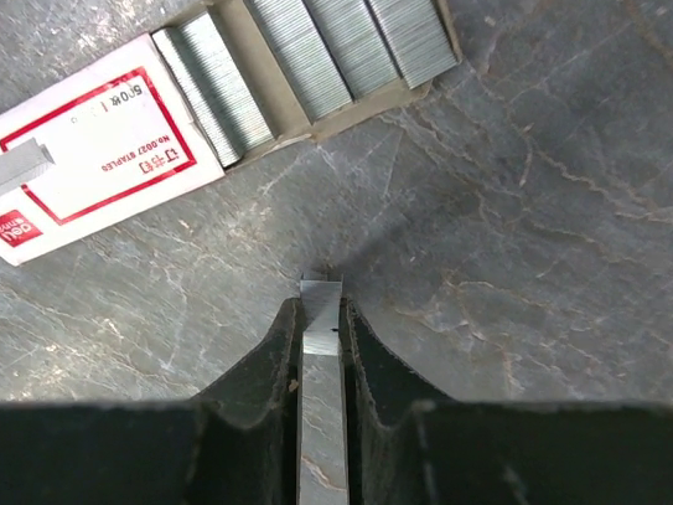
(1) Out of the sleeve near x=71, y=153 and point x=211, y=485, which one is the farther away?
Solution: The sleeve near x=71, y=153
